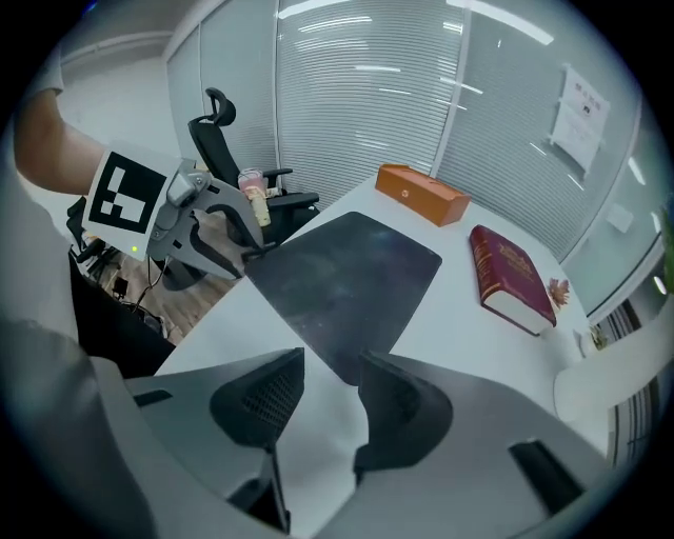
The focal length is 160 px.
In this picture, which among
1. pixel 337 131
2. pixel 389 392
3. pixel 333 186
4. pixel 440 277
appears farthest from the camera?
pixel 333 186

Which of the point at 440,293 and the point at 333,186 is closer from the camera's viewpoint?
the point at 440,293

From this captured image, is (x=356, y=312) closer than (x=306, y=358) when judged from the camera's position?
No

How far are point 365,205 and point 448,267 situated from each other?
0.235m

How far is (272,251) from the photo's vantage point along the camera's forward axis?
9.15 inches

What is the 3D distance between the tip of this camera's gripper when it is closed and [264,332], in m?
0.082

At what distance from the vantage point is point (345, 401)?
4.58 inches

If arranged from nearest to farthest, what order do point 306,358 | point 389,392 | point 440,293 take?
1. point 389,392
2. point 306,358
3. point 440,293

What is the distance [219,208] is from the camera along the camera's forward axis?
0.149 metres

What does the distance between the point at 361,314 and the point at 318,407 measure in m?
0.103

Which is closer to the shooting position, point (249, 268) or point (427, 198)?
point (249, 268)

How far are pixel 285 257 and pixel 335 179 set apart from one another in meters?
1.005

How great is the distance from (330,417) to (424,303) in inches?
6.66

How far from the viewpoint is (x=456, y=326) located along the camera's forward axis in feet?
0.555

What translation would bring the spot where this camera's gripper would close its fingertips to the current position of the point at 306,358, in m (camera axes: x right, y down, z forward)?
(-0.020, 0.030, 0.033)

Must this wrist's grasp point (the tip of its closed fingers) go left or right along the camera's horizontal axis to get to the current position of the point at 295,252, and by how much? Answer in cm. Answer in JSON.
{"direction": "left", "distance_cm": 5.3}

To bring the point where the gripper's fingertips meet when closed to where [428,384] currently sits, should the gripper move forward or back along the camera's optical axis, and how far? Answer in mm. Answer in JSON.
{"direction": "back", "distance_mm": 53}

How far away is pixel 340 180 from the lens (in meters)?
1.003

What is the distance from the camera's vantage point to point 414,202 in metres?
0.372

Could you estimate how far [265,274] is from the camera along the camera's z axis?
0.662ft

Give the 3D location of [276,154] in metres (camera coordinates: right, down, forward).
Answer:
(-0.455, -0.908, 1.023)

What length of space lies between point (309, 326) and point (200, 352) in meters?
0.122

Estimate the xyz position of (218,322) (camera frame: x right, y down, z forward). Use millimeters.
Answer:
(-132, 58, 152)

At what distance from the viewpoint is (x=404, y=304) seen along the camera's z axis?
186 millimetres

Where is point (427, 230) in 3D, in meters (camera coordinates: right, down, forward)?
(0.206, -0.094, 0.322)

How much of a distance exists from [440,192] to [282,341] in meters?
0.451

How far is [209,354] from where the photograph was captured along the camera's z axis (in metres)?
0.127
